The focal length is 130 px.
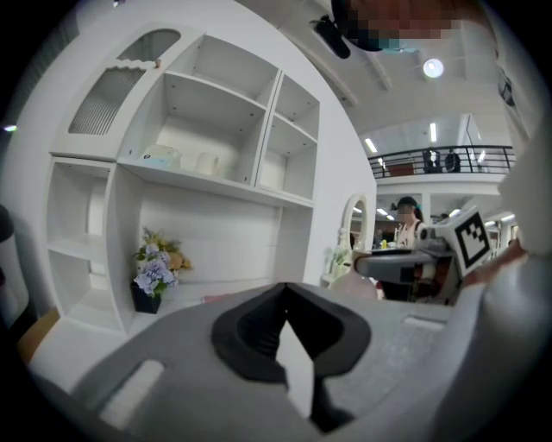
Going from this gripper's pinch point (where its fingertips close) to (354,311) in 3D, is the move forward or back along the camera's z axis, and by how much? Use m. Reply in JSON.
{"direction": "back", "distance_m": 0.052}

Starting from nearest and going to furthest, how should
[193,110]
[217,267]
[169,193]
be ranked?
1. [193,110]
2. [169,193]
3. [217,267]

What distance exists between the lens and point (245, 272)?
95.9 cm

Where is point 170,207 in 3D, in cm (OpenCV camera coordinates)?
(-64.5, -7.4, 64.5)

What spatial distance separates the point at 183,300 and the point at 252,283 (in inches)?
20.78

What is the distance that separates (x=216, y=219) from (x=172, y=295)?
0.594 m

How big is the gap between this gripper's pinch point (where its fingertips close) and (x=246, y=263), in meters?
0.933

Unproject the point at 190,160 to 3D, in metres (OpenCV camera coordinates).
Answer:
(-0.525, -0.357, 0.649)

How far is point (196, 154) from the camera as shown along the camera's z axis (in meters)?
0.667

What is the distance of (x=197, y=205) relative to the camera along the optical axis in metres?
0.740

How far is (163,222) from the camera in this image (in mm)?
627

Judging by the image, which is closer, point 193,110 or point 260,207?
point 193,110

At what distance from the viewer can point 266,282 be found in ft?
3.524

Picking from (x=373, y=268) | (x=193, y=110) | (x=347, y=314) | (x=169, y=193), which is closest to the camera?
(x=347, y=314)

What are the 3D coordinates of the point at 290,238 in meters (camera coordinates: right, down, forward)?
(0.085, 0.135, 0.925)

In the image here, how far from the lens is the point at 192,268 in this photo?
29.13 inches

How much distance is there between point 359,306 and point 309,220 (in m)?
0.770

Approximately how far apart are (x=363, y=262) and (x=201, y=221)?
2.814 feet

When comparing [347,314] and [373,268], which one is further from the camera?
[373,268]

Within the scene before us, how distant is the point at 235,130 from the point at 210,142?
0.181 m

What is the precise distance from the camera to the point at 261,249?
3.370ft

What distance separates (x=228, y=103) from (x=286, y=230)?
85.5 cm

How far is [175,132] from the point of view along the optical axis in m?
0.570

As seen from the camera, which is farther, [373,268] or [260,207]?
[260,207]

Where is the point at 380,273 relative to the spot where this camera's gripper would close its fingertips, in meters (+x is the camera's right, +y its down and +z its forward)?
(0.134, 0.021, 0.036)

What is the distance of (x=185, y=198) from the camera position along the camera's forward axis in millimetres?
691

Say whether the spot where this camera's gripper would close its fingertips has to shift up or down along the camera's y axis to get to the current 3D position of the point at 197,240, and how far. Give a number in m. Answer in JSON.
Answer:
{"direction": "down", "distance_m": 0.078}
